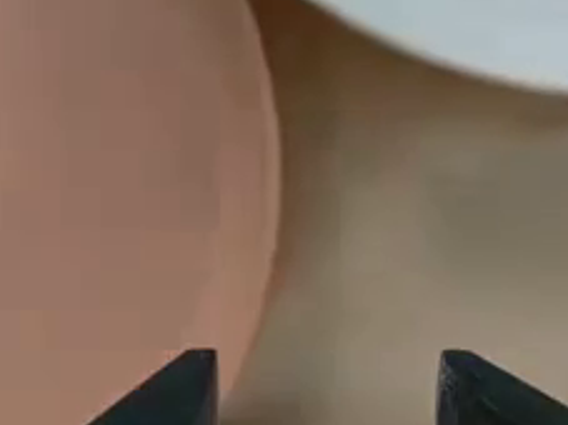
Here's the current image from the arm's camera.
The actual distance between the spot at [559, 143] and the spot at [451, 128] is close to 23 mm.
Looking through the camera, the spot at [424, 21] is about 149 mm away.
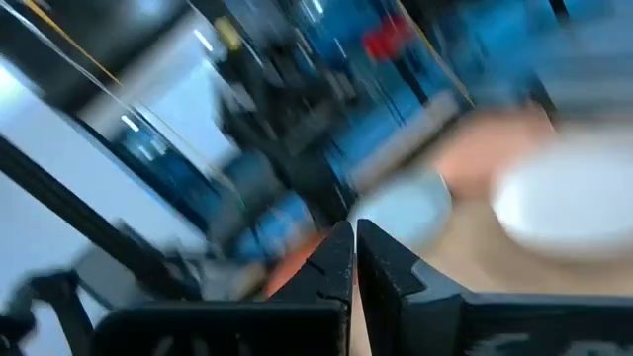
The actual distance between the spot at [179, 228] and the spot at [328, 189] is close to 3163 mm.
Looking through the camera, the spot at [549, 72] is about 2289 mm away.
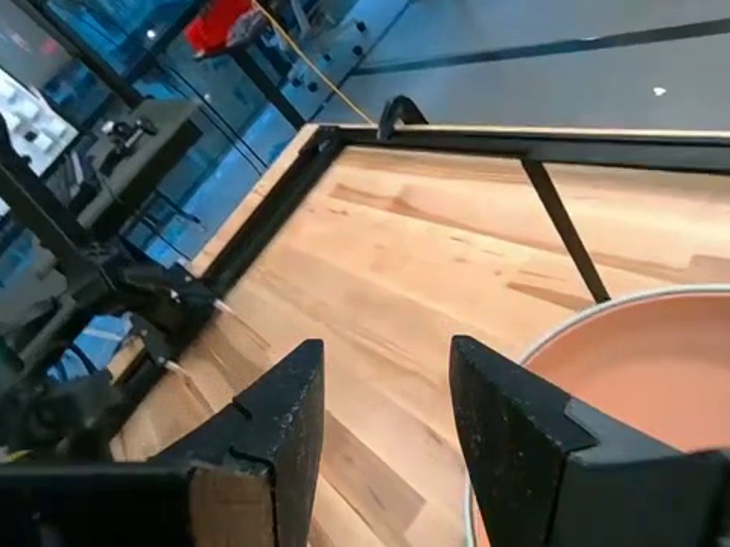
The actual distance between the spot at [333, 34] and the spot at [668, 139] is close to 3395 mm.
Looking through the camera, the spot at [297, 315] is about 580 mm away.
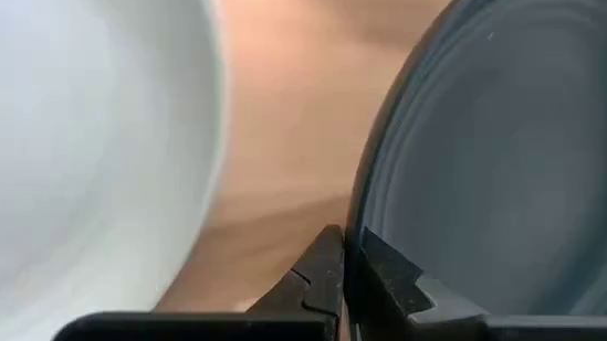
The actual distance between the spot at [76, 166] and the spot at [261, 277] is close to 81 mm.
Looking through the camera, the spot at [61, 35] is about 121 mm away.
